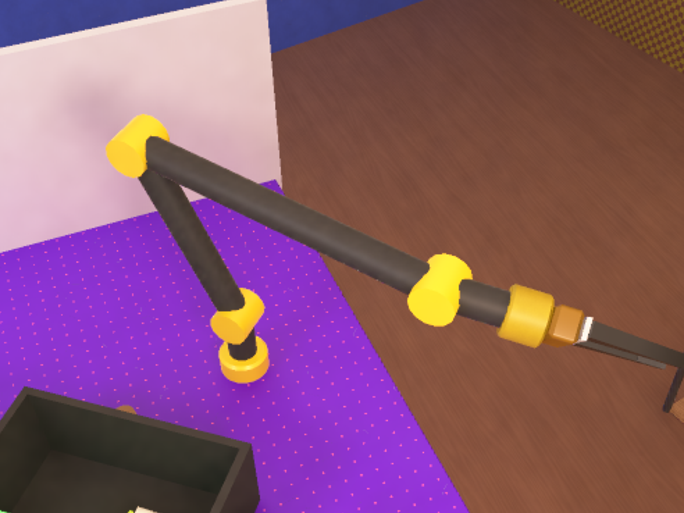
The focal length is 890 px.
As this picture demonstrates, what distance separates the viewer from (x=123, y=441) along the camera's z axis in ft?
3.564

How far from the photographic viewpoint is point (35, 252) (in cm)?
144.8

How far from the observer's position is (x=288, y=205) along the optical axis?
97.7cm

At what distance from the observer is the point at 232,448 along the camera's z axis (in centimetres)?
101.9

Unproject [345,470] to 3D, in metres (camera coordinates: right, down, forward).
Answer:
(0.004, 0.274, 1.132)

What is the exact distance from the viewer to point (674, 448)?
2217mm

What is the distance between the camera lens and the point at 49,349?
1293 mm

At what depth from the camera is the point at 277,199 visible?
98.2cm

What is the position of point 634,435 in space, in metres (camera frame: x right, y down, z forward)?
(0.740, 0.453, 2.247)

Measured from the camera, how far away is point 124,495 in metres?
1.106

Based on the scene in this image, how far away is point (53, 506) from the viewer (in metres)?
1.096

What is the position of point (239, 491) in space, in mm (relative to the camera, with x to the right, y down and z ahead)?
(-117, 269, 1010)
